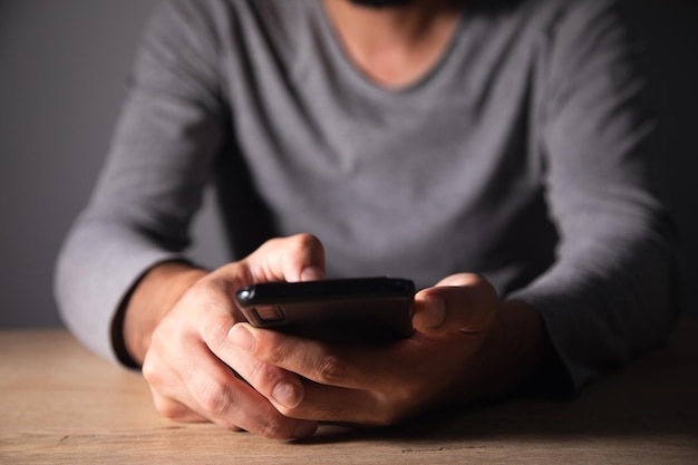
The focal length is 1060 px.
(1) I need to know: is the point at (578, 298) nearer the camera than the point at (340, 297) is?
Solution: no
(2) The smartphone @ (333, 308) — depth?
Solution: 0.462 m
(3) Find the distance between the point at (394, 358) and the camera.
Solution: 0.512 m
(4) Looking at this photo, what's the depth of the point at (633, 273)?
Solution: 0.691 m
